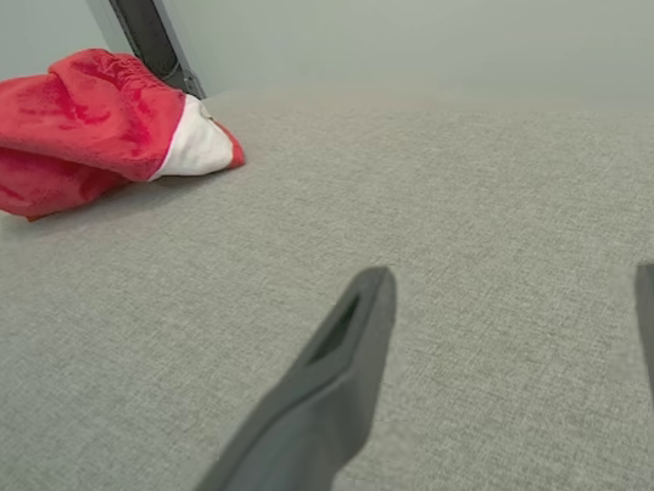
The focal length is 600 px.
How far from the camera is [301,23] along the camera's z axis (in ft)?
3.262

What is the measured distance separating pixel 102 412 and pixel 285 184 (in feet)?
0.561

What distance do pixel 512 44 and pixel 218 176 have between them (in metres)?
0.483

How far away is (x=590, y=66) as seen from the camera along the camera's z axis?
2.258 feet

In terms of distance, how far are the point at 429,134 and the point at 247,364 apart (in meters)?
0.214

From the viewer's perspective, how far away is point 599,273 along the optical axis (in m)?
0.243

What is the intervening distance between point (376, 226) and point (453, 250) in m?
0.052

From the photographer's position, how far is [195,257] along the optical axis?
0.356 metres

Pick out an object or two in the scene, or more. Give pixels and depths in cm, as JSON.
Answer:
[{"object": "garment", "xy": [78, 128], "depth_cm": 42.2}]

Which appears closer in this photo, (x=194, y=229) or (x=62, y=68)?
(x=194, y=229)

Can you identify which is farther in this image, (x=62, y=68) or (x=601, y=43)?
(x=601, y=43)

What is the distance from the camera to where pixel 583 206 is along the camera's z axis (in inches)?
11.28

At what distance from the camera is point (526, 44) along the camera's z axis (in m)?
0.733

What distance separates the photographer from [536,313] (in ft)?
0.774

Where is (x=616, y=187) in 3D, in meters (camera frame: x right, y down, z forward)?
(0.150, -0.031, 0.293)

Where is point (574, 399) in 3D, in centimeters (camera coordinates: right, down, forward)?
(8.5, 5.4, 19.8)

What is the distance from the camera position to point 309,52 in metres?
1.015

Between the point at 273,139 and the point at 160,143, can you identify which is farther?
the point at 273,139
